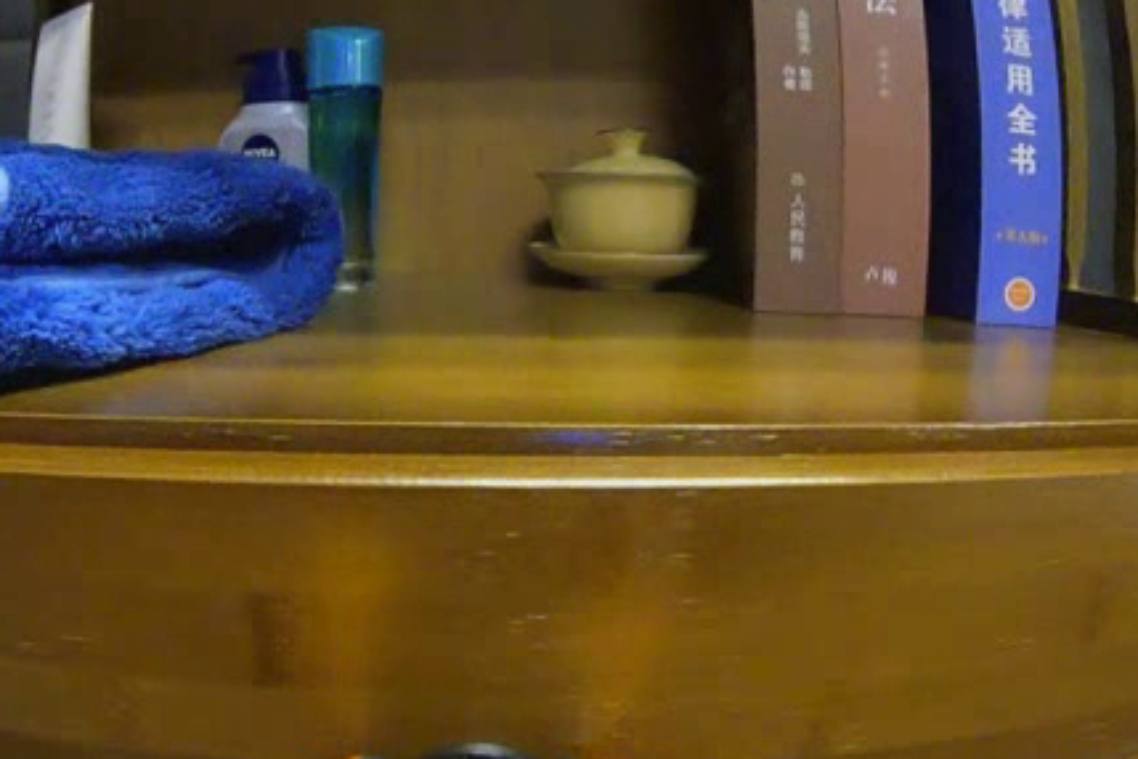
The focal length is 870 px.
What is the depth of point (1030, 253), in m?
0.29
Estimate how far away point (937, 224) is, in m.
0.32
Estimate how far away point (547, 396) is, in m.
0.17
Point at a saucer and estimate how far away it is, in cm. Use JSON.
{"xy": [624, 269], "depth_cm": 38.7}
